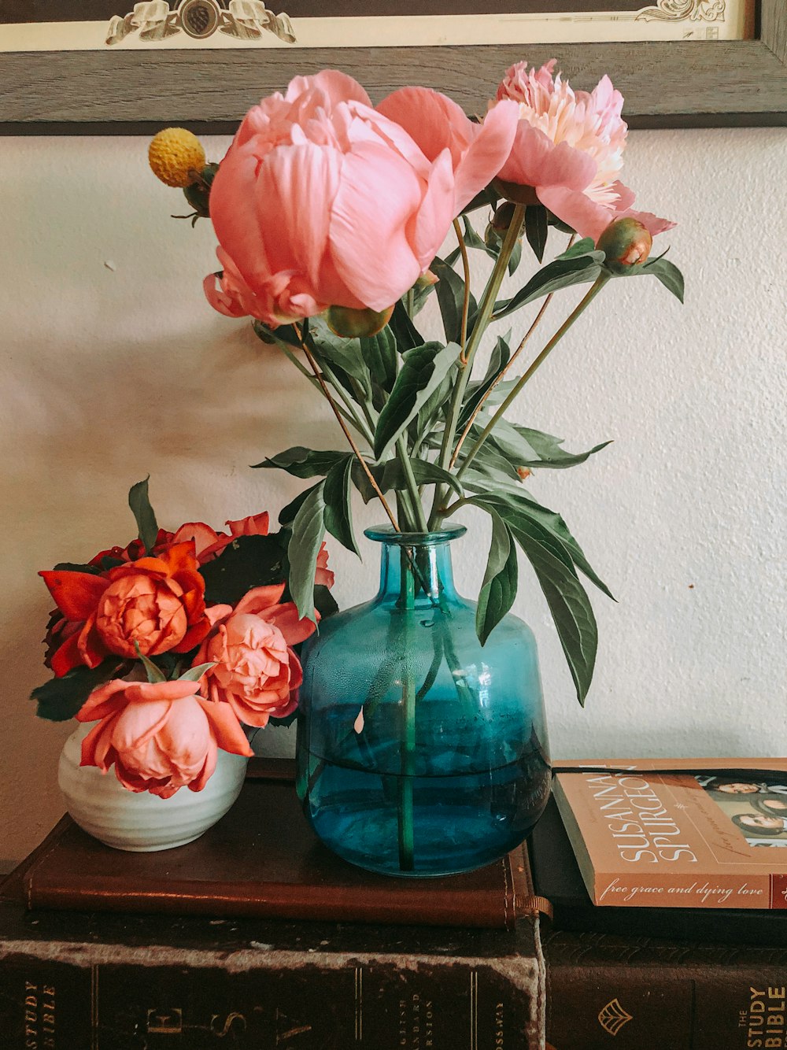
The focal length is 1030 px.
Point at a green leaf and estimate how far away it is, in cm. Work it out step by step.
Pixel: (553, 586)
Edge pixels: (507, 496), (589, 687)
Span in the image = sqrt((589 - 507)^2 + (687 - 496)^2) = 208 px
Real span: about 9.0 cm
Depth = focal length * real span / span in the image = 1030 * 9.0 / 208 = 44.6 cm
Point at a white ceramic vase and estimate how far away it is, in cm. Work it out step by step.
Pixel: (144, 807)
Edge pixels: (64, 796), (228, 808)
Span in the image = sqrt((228 - 64)^2 + (808 - 796)^2) = 164 px
Real span: about 8.0 cm
Depth = focal length * real span / span in the image = 1030 * 8.0 / 164 = 50.2 cm
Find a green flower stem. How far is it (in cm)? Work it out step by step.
Pixel: (474, 349)
Edge pixels: (430, 525), (518, 204)
Span in the image = sqrt((518 - 430)^2 + (525 - 204)^2) = 333 px
Real span: about 14.0 cm
Depth = focal length * real span / span in the image = 1030 * 14.0 / 333 = 43.3 cm
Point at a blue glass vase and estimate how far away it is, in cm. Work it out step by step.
Pixel: (420, 722)
Edge pixels: (411, 536), (430, 873)
Span in the image = sqrt((430 - 411)^2 + (873 - 536)^2) = 338 px
Real span: about 15.7 cm
Depth = focal length * real span / span in the image = 1030 * 15.7 / 338 = 47.8 cm
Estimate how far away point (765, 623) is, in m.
0.623
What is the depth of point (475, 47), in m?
0.579
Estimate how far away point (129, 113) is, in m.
0.593
